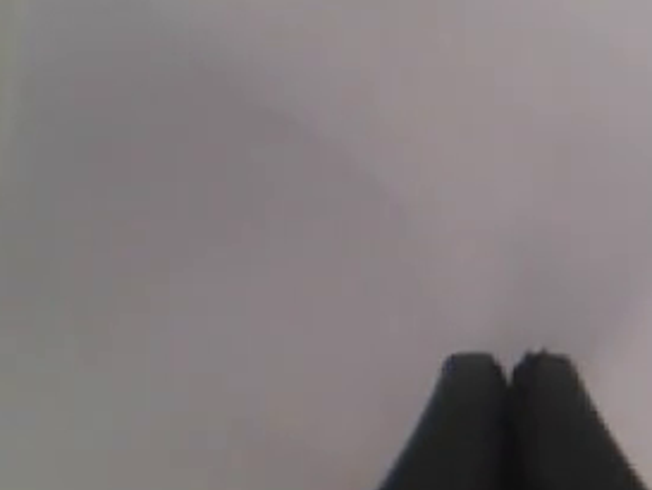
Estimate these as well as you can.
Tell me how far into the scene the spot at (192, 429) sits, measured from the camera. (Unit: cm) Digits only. 13.1
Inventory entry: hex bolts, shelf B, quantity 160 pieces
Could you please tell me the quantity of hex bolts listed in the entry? 160 pieces
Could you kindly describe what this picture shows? Two dark gripper fingers reach up from the lower right in front of a plain, pale greyish-pink surface with soft shadows.
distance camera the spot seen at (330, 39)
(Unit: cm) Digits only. 14.2
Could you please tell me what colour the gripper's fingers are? Black or very dark grey
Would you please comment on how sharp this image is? The image is blurry, with very little detail visible in the background.
